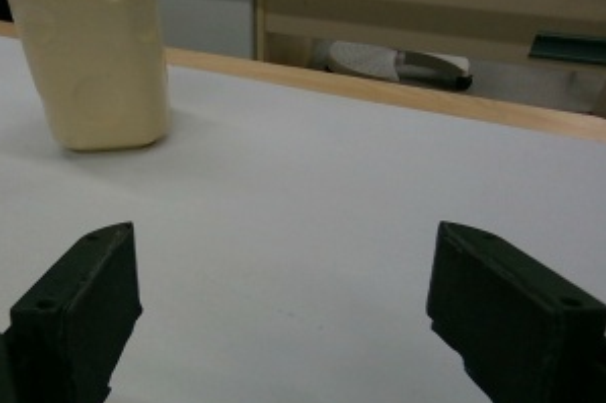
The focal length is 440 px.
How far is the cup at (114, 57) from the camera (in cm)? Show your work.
Real size ~ 8.2 cm
Edges: (29, 68), (163, 51)
Size in pixels = sqrt((163 - 29)**2 + (68 - 51)**2) = 135 px
Distance = focal length * real size / size in pixels = 440 * 8.2 / 135 = 26.7 cm
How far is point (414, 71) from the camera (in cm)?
184.4
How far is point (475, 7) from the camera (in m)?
1.175
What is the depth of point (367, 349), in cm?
18.4
